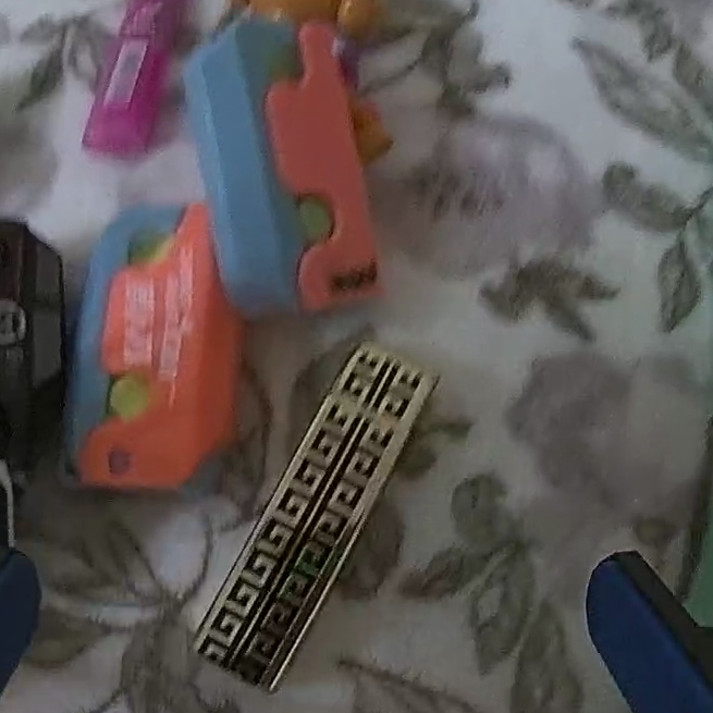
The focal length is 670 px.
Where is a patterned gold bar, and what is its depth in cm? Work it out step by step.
Location: (285, 570)
Edge pixels: (231, 671), (401, 358)
Size in the image = √((401 - 231)² + (671 - 358)²) = 356 px
Physical size ≈ 7.9 cm
Depth = focal length × physical size / size in the image = 670 × 7.9 / 356 = 14.9 cm
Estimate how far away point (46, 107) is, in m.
0.201
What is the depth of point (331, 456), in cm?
14.4
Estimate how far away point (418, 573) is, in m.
0.147
